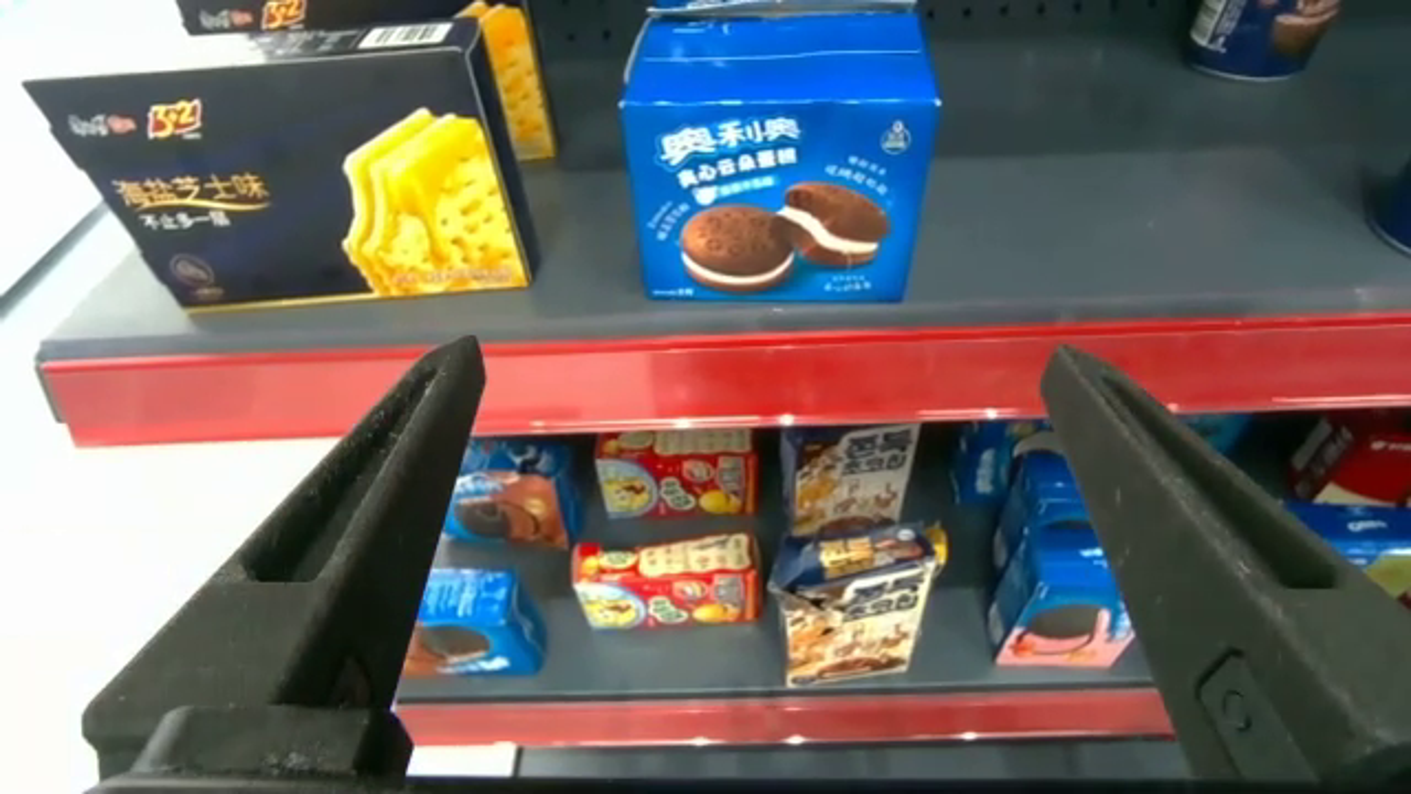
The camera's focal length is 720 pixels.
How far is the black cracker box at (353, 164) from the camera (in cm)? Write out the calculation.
True size ≈ 16.3 cm
Edges: (94, 184), (512, 152)
Size in the image = sqrt((512 - 94)^2 + (184 - 152)^2) = 419 px
Distance from the camera = focal length * true size / size in the image = 720 * 16.3 / 419 = 28.0 cm
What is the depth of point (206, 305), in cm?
31.8
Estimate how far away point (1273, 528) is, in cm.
8.3
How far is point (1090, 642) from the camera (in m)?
0.565
